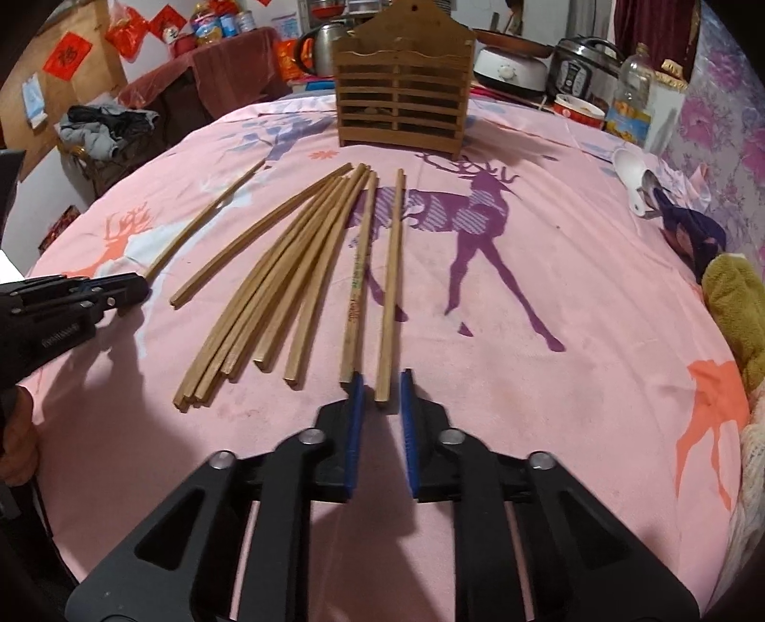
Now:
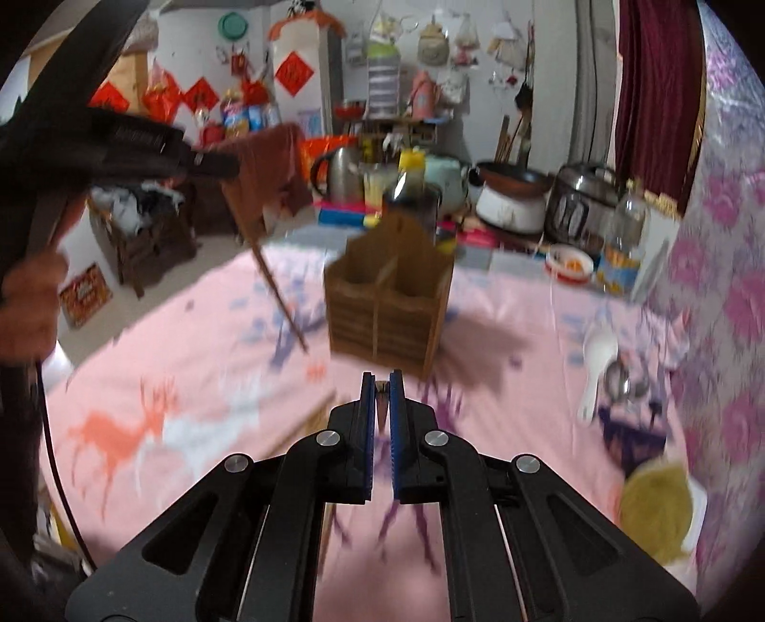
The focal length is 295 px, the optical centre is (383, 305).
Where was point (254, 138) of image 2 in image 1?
[229, 43]
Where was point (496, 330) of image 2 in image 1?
[519, 136]
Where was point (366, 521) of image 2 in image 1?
[423, 279]
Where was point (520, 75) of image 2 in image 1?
out of view
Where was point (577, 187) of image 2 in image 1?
[579, 53]
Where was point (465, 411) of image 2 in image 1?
[514, 177]
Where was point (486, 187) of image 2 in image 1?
[483, 49]
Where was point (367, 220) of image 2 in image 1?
hidden
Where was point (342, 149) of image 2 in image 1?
[327, 26]
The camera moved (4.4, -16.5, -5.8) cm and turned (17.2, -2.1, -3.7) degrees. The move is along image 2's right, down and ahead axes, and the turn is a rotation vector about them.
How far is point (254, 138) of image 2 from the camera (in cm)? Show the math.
Match in image 1: (229, 43)
Lens distortion: too large to triangulate
Estimated depth ~ 152.6 cm
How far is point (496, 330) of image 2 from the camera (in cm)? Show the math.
Match in image 1: (519, 136)
Lens distortion: too large to triangulate
Estimated depth ~ 45.9 cm
